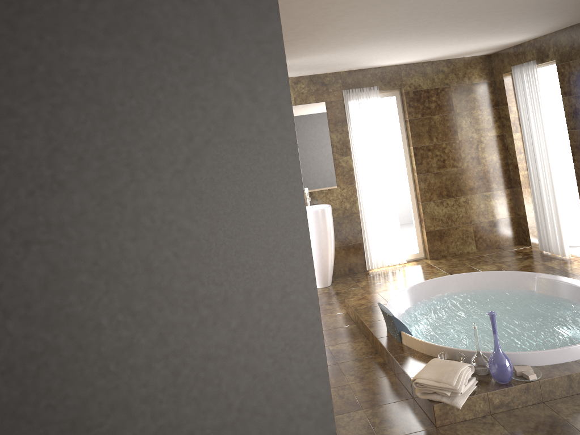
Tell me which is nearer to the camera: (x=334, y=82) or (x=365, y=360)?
(x=365, y=360)

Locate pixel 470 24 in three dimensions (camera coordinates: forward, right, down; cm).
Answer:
(393, 154, -162)

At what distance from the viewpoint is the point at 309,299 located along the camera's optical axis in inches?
89.8

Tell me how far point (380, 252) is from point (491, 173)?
71.0 inches

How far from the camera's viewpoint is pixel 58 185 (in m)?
2.06

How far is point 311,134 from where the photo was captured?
601cm

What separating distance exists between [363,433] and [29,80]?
2.62 m

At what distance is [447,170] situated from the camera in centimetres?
632

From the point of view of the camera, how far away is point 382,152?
6167mm

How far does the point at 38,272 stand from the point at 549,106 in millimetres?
5989

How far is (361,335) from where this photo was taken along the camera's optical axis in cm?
450

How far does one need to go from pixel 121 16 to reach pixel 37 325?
1319 mm

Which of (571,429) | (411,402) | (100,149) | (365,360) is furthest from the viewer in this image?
(365,360)

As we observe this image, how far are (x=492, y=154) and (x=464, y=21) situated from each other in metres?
2.96

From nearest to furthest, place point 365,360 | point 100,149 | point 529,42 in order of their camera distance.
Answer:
point 100,149 < point 365,360 < point 529,42

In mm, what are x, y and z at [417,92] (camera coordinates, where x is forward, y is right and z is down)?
(6138, 1643, -1577)

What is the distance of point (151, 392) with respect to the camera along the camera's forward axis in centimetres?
223

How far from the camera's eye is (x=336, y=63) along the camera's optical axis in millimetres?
5244

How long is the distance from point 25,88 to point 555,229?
565 cm

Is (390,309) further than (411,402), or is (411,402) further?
(390,309)

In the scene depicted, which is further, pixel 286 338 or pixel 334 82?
pixel 334 82

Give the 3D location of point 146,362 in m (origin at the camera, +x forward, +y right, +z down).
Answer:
(2.22, -0.59, 0.58)

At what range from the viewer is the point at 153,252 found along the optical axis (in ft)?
7.08
